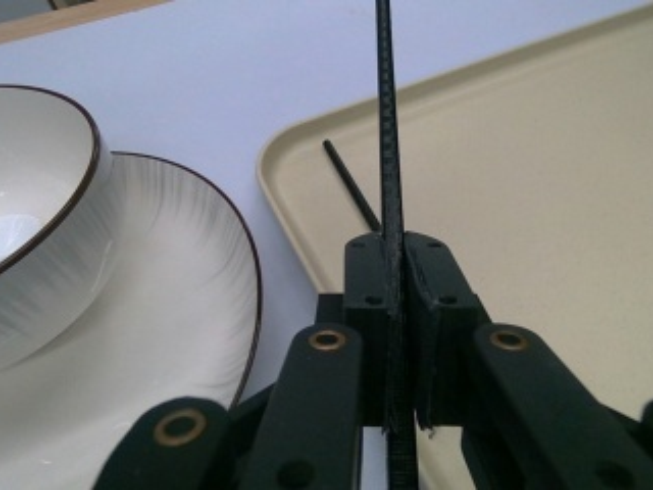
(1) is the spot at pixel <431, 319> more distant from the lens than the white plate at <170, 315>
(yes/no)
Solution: no
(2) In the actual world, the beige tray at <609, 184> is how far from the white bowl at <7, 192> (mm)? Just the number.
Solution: 277
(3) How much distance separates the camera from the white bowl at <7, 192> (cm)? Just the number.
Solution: 19.2
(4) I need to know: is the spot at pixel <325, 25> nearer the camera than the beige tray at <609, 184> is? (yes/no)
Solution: no
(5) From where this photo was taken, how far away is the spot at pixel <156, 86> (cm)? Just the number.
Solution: 29.6
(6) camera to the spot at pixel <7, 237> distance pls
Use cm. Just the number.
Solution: 19.2
